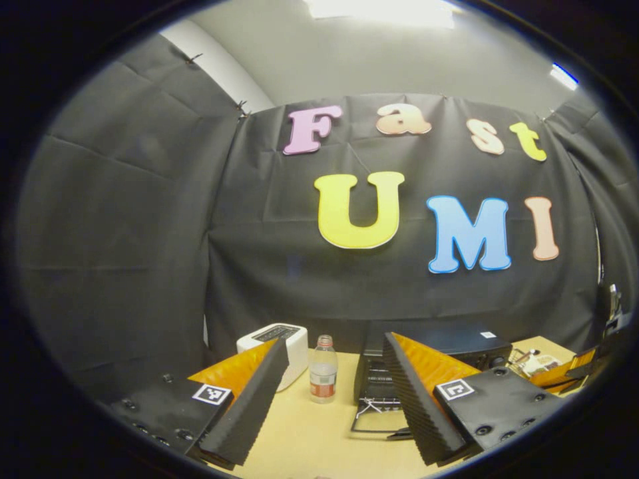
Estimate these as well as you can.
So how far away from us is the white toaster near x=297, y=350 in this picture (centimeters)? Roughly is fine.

The camera is 55 centimeters from the white toaster near x=297, y=350.

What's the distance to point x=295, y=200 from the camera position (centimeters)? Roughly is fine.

Looks like 89 centimeters.

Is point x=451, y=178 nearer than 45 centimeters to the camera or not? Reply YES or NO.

NO

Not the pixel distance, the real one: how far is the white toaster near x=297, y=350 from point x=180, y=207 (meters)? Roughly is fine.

Around 0.75 meters.

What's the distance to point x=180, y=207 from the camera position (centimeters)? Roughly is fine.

Roughly 73 centimeters.

